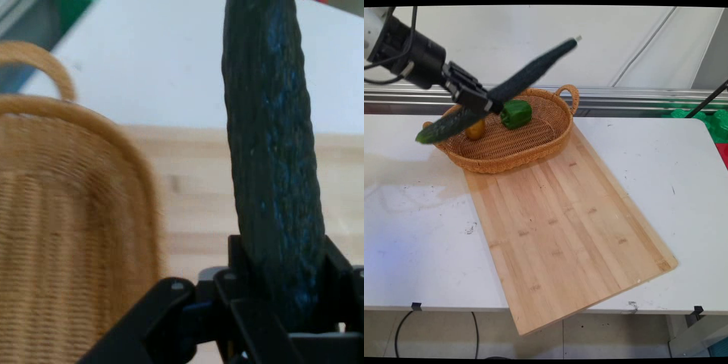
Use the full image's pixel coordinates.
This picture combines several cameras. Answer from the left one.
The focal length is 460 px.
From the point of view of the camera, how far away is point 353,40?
65.9 cm

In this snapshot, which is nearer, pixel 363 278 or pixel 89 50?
pixel 363 278

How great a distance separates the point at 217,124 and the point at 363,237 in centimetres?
20.8

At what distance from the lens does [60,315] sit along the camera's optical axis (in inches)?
16.04

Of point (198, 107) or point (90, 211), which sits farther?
point (198, 107)

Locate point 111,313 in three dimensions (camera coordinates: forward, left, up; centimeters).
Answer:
(41.0, 6.2, -11.7)

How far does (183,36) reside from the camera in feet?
2.03

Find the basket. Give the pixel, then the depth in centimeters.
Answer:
(58, 250), 43.8 centimeters

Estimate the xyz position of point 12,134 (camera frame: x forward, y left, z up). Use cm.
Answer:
(46.5, 16.8, 4.8)

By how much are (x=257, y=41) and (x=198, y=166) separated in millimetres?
369

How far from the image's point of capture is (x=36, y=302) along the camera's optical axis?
41.1 cm

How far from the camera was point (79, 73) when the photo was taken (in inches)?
22.20

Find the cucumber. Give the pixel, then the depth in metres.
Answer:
[273, 152], 0.146 metres

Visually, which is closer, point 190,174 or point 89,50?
point 190,174

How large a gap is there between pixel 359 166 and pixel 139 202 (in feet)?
0.90

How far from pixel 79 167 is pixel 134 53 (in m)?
0.20

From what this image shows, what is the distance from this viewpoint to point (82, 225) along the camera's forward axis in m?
0.45

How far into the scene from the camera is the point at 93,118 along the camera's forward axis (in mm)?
448

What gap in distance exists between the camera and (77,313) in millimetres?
409
